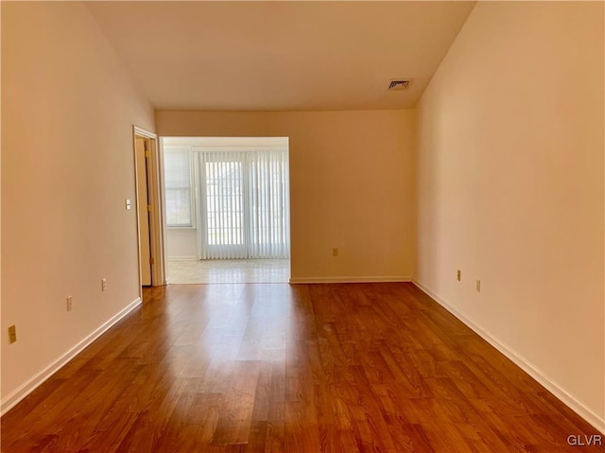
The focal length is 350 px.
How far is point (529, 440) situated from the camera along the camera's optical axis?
5.44ft

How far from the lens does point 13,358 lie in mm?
2014

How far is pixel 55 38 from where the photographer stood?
2.49 m

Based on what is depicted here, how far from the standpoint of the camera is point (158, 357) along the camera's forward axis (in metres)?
2.56

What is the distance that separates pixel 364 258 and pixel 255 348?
2.47m

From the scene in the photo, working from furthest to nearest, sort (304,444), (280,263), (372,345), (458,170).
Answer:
(280,263)
(458,170)
(372,345)
(304,444)

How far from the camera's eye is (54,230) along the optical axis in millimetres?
2449

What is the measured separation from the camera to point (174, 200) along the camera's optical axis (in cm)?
661

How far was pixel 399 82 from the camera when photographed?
401 cm

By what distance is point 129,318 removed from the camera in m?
3.47

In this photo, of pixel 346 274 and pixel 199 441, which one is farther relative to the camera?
pixel 346 274

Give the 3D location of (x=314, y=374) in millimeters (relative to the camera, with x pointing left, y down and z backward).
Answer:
(-78, 976, -2277)

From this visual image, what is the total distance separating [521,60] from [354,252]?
294cm

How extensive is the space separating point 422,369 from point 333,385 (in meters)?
0.65

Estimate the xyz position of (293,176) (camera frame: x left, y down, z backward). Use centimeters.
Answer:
(12, -67, -463)

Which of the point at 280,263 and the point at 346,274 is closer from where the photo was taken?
the point at 346,274

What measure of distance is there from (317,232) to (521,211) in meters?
2.68

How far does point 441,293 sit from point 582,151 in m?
2.26

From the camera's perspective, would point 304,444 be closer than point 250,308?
Yes

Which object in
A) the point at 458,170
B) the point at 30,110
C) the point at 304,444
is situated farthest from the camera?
the point at 458,170

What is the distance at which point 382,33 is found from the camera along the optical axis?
3.30 metres

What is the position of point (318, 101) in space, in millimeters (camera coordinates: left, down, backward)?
(-196, -1570, -4359)

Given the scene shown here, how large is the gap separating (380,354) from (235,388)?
108 centimetres
